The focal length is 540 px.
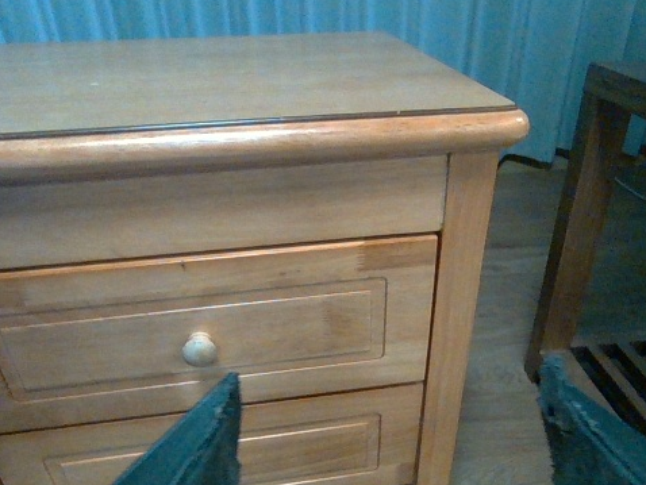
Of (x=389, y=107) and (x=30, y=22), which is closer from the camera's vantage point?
(x=389, y=107)

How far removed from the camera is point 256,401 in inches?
18.08

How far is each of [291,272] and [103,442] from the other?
9.00 inches

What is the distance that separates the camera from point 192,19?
1.363 meters

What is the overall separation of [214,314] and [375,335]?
13.1 cm

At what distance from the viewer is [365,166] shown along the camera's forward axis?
365 millimetres

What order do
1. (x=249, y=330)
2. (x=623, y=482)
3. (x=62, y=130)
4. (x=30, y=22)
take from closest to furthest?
(x=623, y=482) < (x=62, y=130) < (x=249, y=330) < (x=30, y=22)

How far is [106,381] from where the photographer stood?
1.381 ft

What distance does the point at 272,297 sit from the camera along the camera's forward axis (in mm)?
405

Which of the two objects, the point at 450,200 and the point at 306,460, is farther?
the point at 306,460

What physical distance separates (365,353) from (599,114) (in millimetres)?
450

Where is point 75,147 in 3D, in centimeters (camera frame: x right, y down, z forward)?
(-14.7, -5.6, 32.5)

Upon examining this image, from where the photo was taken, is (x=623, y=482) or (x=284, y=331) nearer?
(x=623, y=482)

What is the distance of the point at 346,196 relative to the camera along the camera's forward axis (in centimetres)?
37.4

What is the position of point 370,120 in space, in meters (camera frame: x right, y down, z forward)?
(0.031, -0.079, 0.352)

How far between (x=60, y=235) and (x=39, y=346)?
9.7 cm

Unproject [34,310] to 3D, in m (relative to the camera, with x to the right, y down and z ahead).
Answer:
(-0.204, 0.048, 0.382)

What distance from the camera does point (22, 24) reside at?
4.250ft

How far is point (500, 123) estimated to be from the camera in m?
0.361

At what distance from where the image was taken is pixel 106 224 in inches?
14.13

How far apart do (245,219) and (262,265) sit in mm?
39

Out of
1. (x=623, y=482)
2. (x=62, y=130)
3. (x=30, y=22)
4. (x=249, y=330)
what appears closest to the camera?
(x=623, y=482)

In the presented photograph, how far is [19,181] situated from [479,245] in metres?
0.318
